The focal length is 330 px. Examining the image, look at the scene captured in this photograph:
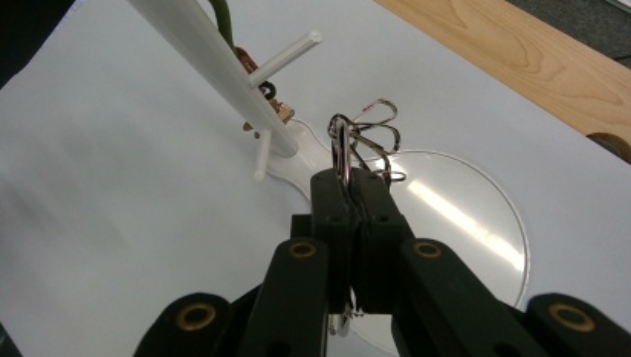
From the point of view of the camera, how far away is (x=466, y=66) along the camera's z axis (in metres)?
0.307

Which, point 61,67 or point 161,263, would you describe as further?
point 61,67

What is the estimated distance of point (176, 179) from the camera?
0.337 m

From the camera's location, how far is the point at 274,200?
1.034ft

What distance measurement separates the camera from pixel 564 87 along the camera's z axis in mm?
309

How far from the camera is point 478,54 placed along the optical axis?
32.9 cm

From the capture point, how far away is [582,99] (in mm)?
304

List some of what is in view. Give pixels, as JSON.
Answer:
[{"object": "key ring", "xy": [362, 139]}]

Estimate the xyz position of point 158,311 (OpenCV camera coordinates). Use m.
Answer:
(-0.150, 0.128, 0.316)

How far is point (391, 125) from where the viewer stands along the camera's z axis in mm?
308

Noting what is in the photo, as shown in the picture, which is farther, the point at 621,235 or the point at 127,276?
the point at 127,276

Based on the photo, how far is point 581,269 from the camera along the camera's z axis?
0.260 metres

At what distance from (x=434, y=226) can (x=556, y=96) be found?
0.579 feet

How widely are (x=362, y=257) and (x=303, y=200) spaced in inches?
9.08

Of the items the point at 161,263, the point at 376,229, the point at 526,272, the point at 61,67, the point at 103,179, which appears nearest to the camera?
the point at 376,229

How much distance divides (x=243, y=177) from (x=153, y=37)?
8.04 inches

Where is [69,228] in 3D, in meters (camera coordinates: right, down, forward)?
(-0.261, 0.053, 0.350)

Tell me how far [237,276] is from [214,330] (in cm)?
27.0
